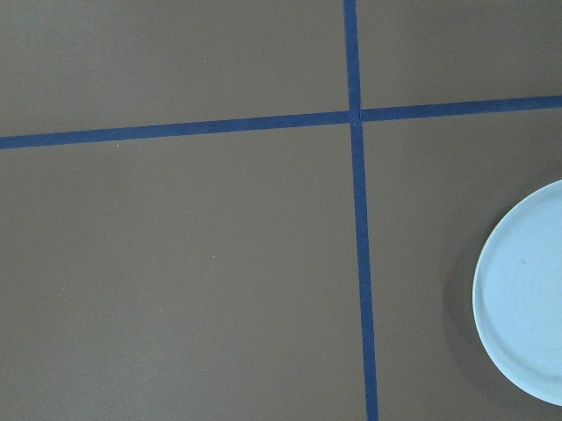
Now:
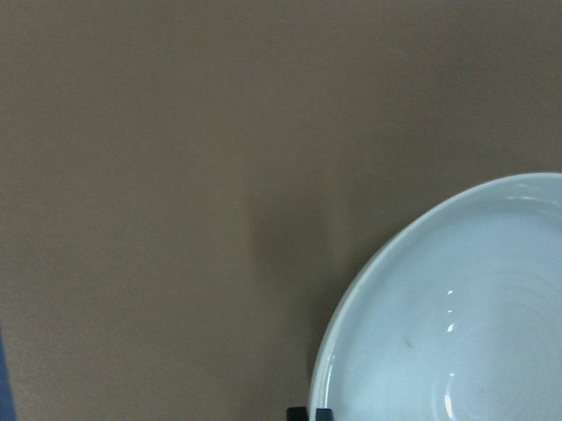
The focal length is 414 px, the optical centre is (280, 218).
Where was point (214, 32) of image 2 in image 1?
[464, 136]
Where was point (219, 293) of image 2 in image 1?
[459, 255]
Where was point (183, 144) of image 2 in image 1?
[447, 185]
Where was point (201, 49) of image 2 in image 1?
[458, 143]
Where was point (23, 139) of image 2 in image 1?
[380, 183]
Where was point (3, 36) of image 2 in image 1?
[376, 141]
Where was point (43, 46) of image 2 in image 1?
[391, 145]
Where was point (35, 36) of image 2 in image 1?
[389, 141]
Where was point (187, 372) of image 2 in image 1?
[441, 293]
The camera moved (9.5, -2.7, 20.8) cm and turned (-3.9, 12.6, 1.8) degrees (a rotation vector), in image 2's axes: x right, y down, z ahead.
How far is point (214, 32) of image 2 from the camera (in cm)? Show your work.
In image 1: (464, 136)
Lens distortion: small
Without the rotation = (464, 136) rotated by (3.9, -12.6, -1.8) degrees = (362, 109)
Parallax in x = 362 - 214 = 148 px
Pixels from centre = 362 - 280 = 82 px
Depth = (focal length * move right - pixels from centre * move ahead) / parallax = (414 * 9.5 - 82 * 20.8) / 148 = (3933 - 1705.6) / 148 = 2227.4 / 148 = 15.1 cm
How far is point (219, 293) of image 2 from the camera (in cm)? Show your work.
In image 1: (459, 255)
Lens distortion: small
Without the rotation = (459, 255) rotated by (3.9, -12.6, -1.8) degrees = (359, 221)
Parallax in x = 359 - 219 = 140 px
Pixels from centre = 359 - 280 = 79 px
Depth = (focal length * move right - pixels from centre * move ahead) / parallax = (414 * 9.5 - 79 * 20.8) / 140 = (3933 - 1643.2) / 140 = 2289.8 / 140 = 16.4 cm
